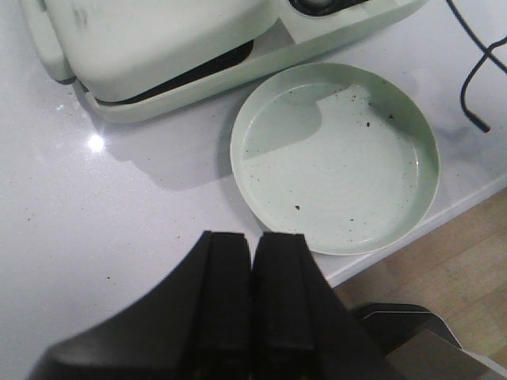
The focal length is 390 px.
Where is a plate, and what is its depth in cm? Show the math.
Pixel: (335, 161)
Edges: (240, 110), (430, 205)
Size in pixels = √((430 − 240)² + (205 − 110)²) = 212 px
Real size ≈ 18.7 cm
Distance = focal length × real size / size in pixels = 390 × 18.7 / 212 = 34.4 cm
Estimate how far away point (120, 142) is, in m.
0.364
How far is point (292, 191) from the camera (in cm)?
35.3
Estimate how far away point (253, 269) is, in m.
0.103
